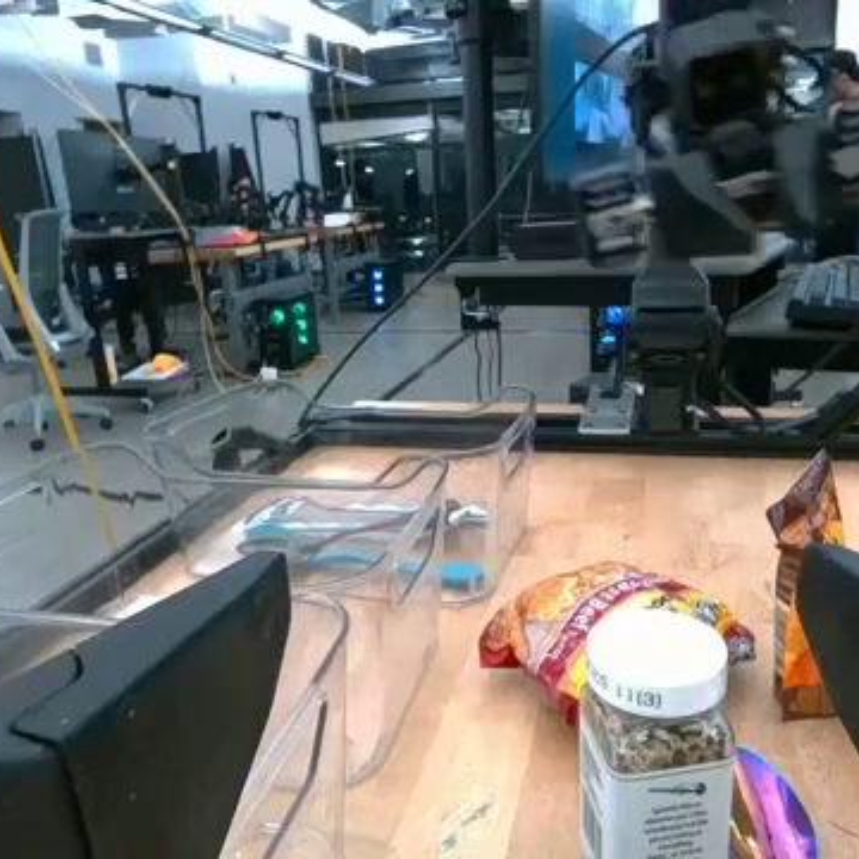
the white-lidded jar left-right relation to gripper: Right
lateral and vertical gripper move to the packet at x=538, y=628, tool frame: 1.0 inches to the right, then 7.0 inches down
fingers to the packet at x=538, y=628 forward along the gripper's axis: 9.9 inches
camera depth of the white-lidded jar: 9.5 inches
